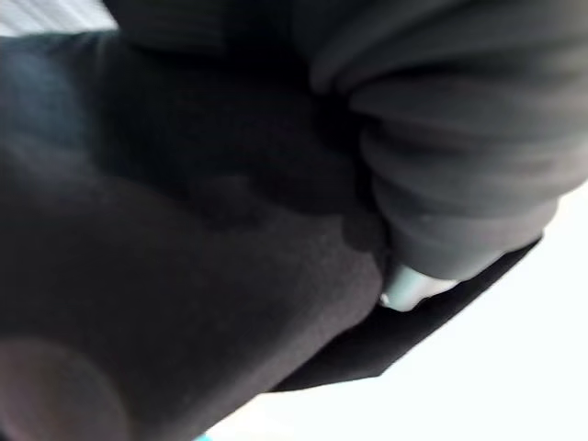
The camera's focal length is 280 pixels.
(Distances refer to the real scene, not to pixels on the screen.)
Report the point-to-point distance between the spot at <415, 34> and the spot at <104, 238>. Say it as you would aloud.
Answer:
Eight centimetres
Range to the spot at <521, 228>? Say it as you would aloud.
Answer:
Seven centimetres
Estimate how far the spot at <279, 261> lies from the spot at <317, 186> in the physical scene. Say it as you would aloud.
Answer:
Two centimetres
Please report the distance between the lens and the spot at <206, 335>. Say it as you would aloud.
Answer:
Six centimetres
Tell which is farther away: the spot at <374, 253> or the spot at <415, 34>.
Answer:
The spot at <374, 253>
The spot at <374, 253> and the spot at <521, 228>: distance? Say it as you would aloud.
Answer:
Three centimetres
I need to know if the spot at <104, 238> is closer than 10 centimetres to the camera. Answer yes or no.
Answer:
Yes
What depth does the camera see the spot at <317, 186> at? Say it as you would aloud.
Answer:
Seven centimetres
